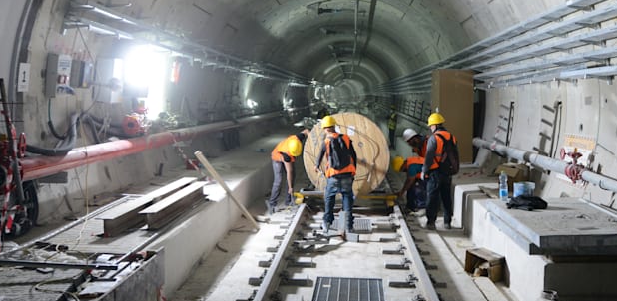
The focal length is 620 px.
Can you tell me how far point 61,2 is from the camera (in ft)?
26.4

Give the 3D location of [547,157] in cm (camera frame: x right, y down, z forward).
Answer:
(354, 11, 888)

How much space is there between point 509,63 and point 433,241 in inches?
145

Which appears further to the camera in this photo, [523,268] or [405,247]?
[405,247]

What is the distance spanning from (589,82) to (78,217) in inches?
267

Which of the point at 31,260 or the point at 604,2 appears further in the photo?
the point at 604,2

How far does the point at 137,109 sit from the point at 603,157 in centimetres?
772

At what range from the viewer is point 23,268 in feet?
17.5

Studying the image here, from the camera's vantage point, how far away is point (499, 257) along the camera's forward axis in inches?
285

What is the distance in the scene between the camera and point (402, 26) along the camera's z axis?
19132 millimetres

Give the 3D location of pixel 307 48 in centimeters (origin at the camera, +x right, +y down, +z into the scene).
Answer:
(-3, -451, 2771)

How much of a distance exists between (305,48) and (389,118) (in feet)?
16.2

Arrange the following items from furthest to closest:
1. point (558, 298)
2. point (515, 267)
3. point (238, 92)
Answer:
point (238, 92) → point (515, 267) → point (558, 298)

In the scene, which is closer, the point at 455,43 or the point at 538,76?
the point at 538,76

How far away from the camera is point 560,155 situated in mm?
8531

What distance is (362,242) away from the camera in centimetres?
917

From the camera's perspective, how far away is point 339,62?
125 feet

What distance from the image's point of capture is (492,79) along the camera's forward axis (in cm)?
1227

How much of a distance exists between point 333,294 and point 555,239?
248 centimetres

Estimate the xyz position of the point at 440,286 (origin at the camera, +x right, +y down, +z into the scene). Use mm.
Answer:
(1491, 1536, 6823)

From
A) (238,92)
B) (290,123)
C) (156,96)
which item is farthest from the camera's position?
(290,123)

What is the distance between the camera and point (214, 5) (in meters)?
13.2

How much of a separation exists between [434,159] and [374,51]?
20.2 meters
